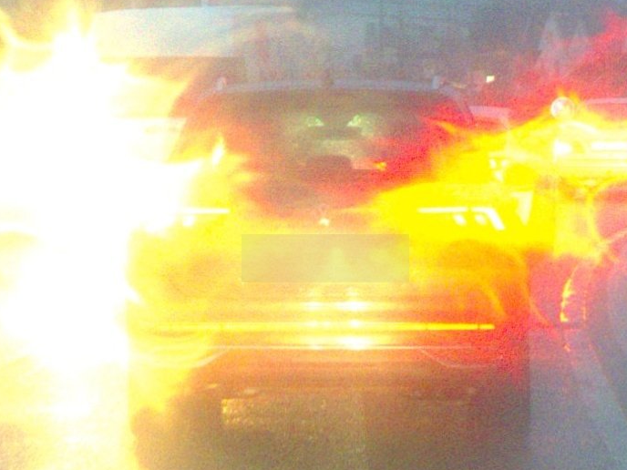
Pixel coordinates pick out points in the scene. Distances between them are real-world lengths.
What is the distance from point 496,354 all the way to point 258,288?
3.38ft

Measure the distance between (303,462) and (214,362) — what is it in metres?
0.56

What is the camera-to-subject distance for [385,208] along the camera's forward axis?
516 inches

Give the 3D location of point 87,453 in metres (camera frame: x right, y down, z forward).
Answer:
(-0.97, 0.93, 13.42)

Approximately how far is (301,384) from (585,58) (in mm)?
45975

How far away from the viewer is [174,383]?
43.0 feet

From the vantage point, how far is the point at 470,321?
1307cm

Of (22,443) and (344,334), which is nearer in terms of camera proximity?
(344,334)

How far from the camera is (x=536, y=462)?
1316cm

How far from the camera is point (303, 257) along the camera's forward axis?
13137 mm

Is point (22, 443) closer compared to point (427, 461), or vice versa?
point (427, 461)

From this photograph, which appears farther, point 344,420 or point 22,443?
point 22,443

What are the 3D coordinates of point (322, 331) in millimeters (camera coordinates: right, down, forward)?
(35, 399, 13024)

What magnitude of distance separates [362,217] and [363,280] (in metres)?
0.28

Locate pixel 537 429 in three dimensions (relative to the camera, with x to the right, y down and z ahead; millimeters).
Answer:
(932, 805, 13062)

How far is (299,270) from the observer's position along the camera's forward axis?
13.2 m

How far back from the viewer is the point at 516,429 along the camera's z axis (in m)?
13.1

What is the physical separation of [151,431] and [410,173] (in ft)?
5.01

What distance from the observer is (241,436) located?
13168mm

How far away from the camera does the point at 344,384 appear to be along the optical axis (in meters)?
13.1

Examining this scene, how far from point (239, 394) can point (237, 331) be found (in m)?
0.27
